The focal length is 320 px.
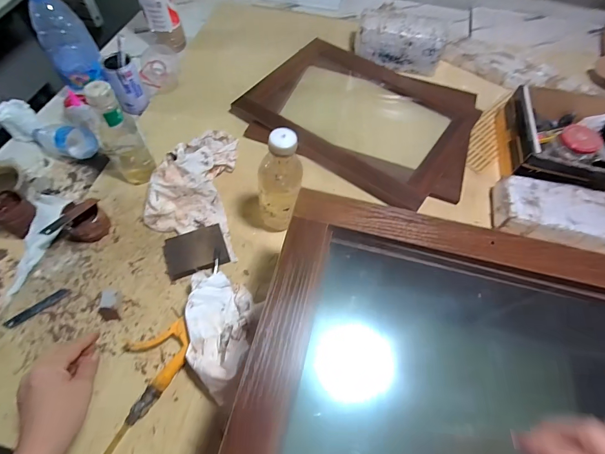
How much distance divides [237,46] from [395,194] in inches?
26.40

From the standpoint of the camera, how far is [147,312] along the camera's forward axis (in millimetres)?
515

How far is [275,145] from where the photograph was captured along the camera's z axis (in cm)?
43.6

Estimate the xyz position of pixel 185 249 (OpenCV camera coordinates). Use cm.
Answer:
(-19.9, 3.7, 53.1)

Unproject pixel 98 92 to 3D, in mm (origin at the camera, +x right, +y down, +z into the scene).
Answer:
(-310, -205, 472)

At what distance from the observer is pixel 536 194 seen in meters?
0.611

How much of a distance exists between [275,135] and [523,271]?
34.1 centimetres

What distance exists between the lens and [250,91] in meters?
0.767

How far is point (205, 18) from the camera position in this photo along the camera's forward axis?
38.48 inches

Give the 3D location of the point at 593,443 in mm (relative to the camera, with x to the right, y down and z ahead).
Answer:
(198, 147, 229)

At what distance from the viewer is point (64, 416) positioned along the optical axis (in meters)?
0.332

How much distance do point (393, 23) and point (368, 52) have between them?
0.086m

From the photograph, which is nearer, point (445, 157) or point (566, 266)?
point (566, 266)

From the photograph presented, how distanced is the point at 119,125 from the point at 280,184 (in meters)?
0.300

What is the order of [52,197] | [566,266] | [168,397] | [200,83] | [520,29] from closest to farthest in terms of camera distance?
1. [566,266]
2. [168,397]
3. [52,197]
4. [200,83]
5. [520,29]

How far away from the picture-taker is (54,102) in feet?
2.552

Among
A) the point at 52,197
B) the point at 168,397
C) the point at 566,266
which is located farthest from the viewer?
the point at 52,197

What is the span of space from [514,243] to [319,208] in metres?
0.227

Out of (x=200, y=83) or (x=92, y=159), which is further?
(x=200, y=83)

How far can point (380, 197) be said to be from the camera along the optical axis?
65.4 centimetres

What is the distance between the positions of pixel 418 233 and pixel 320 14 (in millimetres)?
934

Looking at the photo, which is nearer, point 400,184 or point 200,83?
point 400,184

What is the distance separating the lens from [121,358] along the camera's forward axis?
479 millimetres
